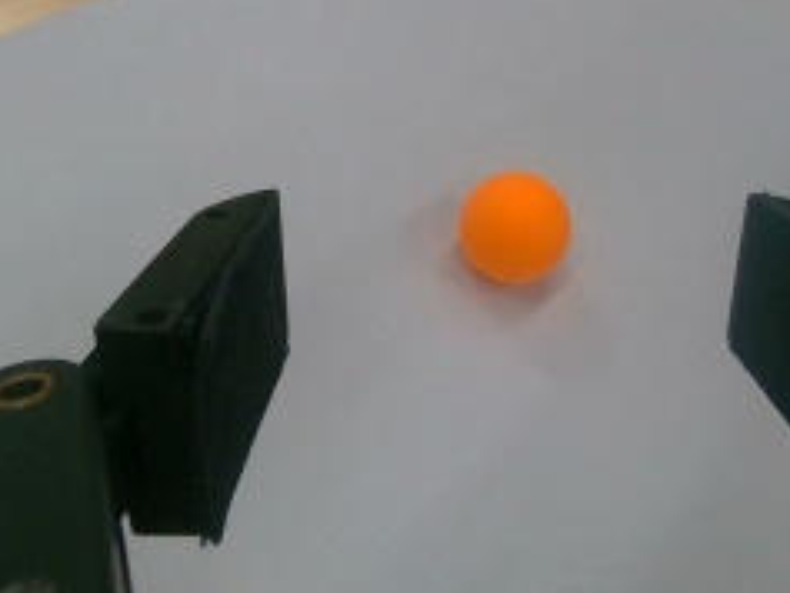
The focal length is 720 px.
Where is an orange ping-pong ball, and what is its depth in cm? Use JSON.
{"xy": [518, 224], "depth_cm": 24.7}
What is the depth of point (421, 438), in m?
0.23
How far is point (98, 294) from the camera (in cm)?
24.0
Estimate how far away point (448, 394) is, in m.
0.24
